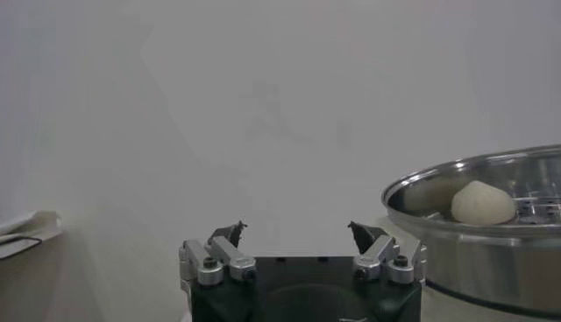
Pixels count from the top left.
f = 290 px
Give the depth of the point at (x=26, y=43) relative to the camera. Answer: 0.576 m
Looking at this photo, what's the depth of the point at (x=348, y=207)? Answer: 0.637 m
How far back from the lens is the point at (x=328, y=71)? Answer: 0.599 m
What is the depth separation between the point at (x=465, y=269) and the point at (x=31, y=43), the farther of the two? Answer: 0.326 m
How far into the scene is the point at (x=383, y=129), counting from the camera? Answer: 0.617 m
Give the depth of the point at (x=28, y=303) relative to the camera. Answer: 0.648 m
